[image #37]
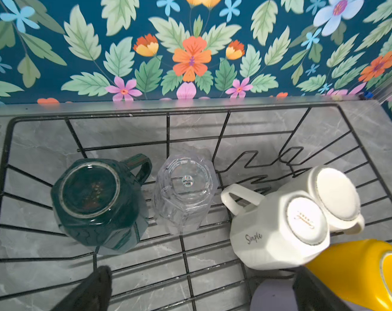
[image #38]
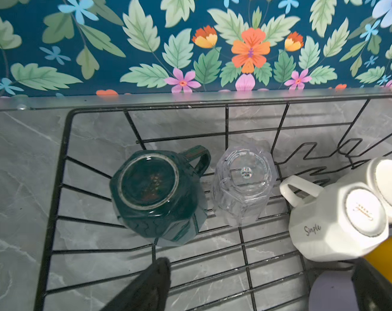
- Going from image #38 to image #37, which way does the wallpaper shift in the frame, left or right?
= left
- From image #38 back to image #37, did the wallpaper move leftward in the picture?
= yes
